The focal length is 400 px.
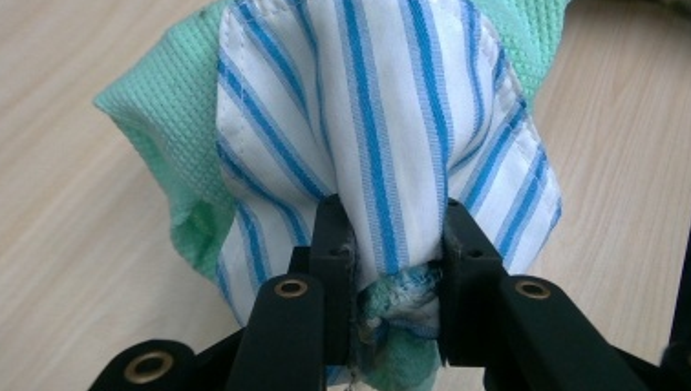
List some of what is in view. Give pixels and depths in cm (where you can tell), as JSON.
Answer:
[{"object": "green cloth", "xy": [156, 130]}, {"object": "bunched striped cloth", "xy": [377, 119], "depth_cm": 8.4}]

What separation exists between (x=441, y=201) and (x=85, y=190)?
19.1cm

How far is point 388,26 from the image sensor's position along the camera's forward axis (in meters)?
0.084

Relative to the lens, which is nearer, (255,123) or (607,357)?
(607,357)

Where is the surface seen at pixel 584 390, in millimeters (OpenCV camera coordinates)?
(29, 24, 47)

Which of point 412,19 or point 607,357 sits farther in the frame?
point 412,19

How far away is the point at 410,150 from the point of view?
84mm

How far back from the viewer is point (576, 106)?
253mm

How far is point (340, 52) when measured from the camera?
0.279 feet

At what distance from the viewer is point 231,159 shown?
0.098m

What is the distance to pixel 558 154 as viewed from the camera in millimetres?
239

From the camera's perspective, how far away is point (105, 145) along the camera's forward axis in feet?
0.691

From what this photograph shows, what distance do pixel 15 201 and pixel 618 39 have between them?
382 millimetres

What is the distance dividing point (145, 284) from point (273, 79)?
5.53 inches

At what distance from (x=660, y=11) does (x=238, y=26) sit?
340 mm

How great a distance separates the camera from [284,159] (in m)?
0.098

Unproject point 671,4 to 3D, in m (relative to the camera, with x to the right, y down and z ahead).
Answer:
(0.246, -0.144, 0.294)
